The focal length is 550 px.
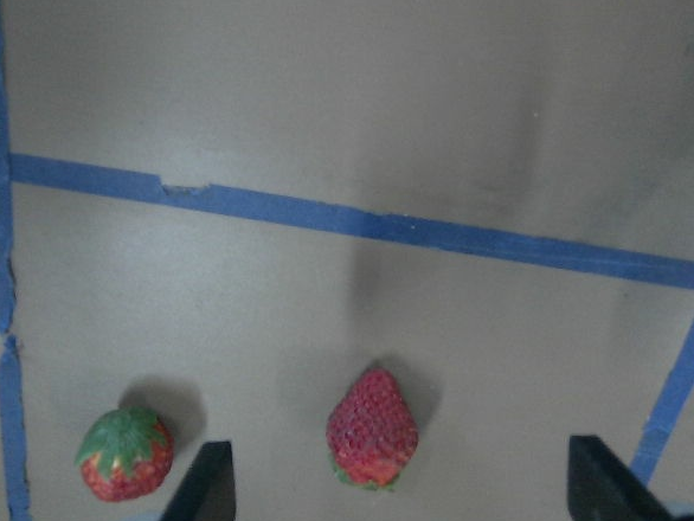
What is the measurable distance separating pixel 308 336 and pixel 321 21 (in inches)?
4.08

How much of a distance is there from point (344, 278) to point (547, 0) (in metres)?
0.10

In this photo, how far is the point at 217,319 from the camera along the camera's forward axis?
195 mm

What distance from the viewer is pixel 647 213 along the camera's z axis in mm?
174

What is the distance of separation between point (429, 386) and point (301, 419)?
0.05 meters

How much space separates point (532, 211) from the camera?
0.18 meters

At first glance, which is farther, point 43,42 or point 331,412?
point 331,412

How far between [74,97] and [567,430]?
0.20 metres

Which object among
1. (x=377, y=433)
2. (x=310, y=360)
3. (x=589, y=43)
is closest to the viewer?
(x=589, y=43)

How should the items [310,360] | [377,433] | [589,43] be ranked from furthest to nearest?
[310,360]
[377,433]
[589,43]

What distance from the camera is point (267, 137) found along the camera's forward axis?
0.564ft

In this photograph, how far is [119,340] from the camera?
201 millimetres

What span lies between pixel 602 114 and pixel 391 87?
0.06m

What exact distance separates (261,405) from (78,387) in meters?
0.07

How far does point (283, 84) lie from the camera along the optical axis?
0.545 ft

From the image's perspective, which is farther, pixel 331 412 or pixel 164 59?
pixel 331 412

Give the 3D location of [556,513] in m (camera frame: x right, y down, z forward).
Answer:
(0.083, 0.101, 0.218)

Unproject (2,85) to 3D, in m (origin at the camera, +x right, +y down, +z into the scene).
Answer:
(-0.107, -0.054, 0.171)

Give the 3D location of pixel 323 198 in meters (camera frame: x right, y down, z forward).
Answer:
(-0.007, -0.020, 0.178)

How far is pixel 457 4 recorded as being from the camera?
0.16m

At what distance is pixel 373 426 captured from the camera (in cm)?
17.8

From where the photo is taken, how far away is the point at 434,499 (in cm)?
21.9

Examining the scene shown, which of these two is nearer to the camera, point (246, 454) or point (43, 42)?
point (43, 42)
